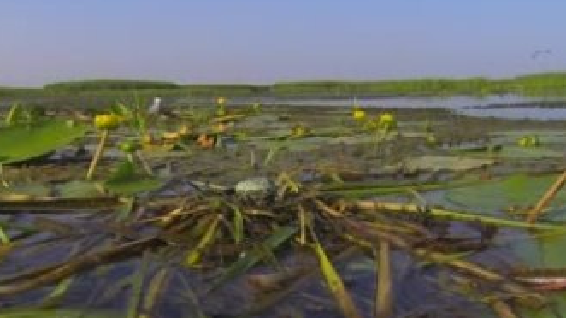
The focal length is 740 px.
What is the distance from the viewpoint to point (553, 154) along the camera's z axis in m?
5.81

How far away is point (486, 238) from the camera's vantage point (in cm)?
303

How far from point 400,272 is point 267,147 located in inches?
153

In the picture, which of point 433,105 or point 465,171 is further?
point 433,105

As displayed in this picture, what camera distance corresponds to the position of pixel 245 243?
2.85 meters

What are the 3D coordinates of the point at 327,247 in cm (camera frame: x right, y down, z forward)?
(17, 34, 298)

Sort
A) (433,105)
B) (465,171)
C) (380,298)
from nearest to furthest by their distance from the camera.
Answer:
(380,298) < (465,171) < (433,105)

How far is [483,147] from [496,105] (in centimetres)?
1097

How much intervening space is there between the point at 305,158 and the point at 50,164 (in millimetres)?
1924

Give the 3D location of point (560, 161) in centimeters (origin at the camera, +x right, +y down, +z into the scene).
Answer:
(196, 1, 549)

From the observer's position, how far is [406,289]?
251 centimetres

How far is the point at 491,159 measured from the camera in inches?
210

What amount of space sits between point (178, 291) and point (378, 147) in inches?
167

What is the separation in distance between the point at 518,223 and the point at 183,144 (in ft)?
12.6

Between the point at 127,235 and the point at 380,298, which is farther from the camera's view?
the point at 127,235

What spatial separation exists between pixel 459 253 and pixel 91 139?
565 cm

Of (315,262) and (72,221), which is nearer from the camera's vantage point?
(315,262)

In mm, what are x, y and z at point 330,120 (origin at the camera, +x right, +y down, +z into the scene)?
(628, -520, 9947)

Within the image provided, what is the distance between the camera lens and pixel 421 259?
276 centimetres

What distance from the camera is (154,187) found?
3.61m

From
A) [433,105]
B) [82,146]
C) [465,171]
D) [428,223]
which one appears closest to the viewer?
[428,223]

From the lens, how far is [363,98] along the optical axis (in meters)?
25.7

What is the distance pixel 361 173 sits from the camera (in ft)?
14.7
